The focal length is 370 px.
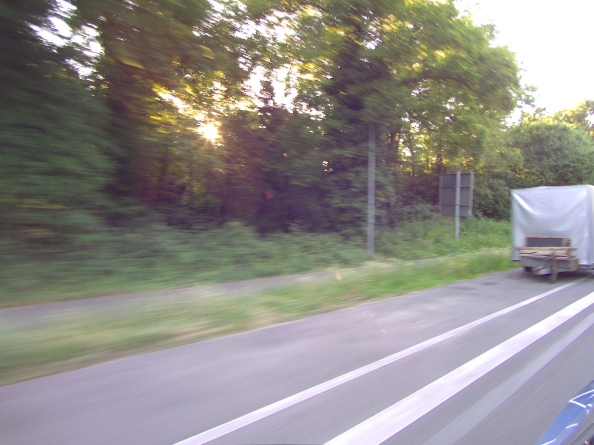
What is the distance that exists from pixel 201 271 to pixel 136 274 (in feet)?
6.51

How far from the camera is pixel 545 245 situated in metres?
10.0

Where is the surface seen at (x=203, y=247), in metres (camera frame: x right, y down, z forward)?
(-2.87, 0.73, 11.21)

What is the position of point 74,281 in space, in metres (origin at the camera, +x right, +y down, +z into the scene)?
(-4.90, 1.25, 7.95)

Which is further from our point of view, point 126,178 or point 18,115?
point 126,178

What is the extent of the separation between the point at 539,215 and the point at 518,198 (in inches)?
27.0

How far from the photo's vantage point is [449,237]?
20.7 m

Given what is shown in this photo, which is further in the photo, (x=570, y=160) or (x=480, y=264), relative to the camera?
(x=570, y=160)

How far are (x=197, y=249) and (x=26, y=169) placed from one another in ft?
15.3

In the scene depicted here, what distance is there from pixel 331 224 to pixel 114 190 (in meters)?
8.93

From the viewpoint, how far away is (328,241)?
1371 centimetres

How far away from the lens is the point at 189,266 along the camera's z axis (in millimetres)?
10054

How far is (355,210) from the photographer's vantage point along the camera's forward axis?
15850 mm

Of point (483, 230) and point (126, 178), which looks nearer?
point (126, 178)

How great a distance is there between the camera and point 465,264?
11331 mm

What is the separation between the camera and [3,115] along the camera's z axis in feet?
24.7

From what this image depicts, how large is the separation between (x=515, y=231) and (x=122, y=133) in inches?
520

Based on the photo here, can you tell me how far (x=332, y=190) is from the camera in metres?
15.3

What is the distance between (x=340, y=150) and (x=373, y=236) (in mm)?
5178

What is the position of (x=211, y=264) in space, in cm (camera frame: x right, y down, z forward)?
(-251, 120, 1075)

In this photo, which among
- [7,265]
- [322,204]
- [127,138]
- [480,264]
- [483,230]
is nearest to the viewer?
[7,265]

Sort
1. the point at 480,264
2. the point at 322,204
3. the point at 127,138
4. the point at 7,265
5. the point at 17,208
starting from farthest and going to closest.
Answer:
the point at 322,204, the point at 127,138, the point at 480,264, the point at 17,208, the point at 7,265

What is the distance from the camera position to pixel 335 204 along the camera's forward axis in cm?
1518
